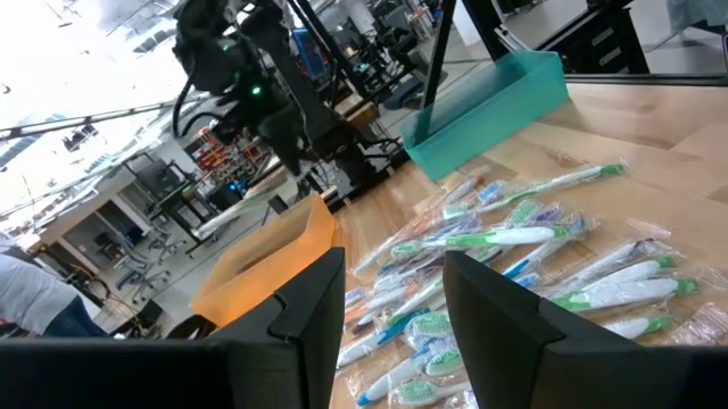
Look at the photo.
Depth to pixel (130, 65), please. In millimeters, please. 3663
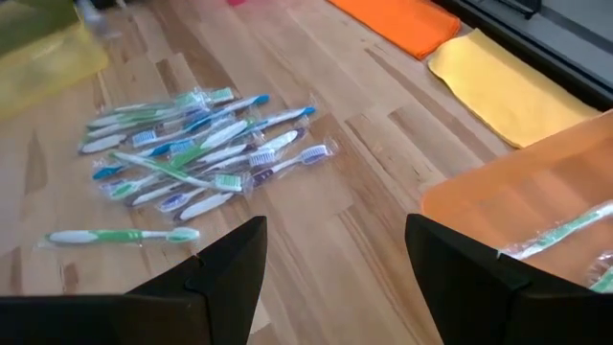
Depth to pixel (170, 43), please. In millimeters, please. 498
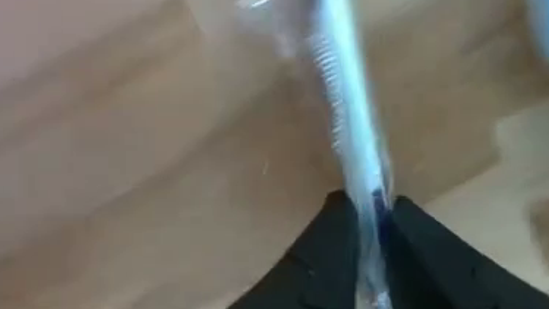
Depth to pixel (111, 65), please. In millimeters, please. 108
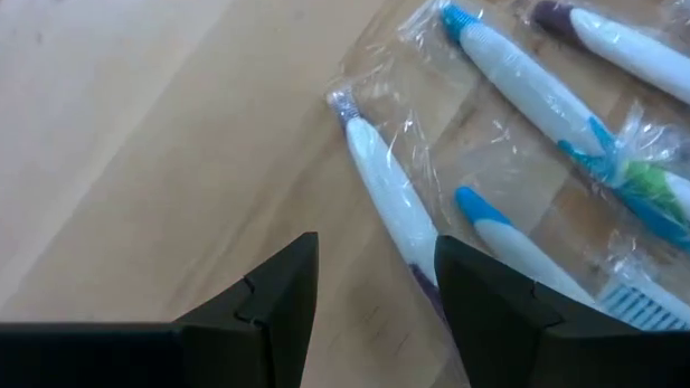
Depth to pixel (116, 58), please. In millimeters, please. 137
